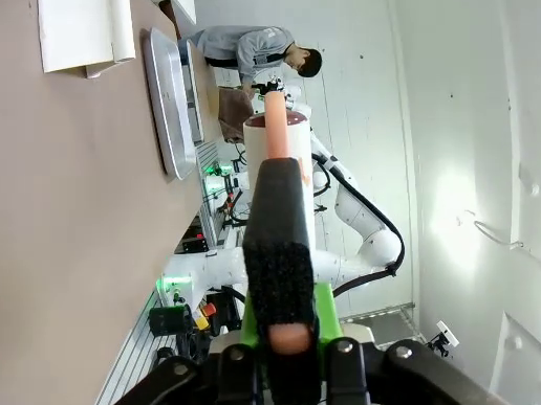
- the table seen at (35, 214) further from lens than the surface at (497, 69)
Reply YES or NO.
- NO
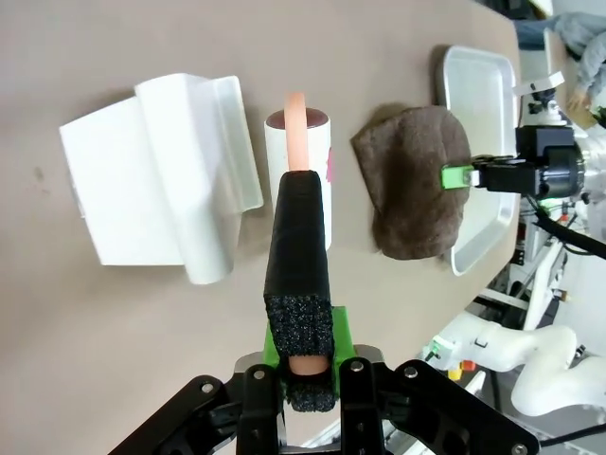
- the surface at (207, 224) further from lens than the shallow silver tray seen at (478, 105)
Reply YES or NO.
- NO
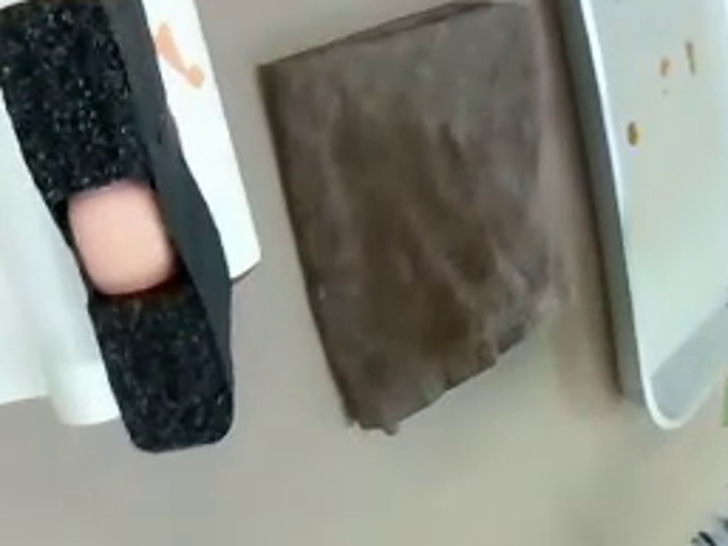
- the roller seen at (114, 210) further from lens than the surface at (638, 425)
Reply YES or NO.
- NO
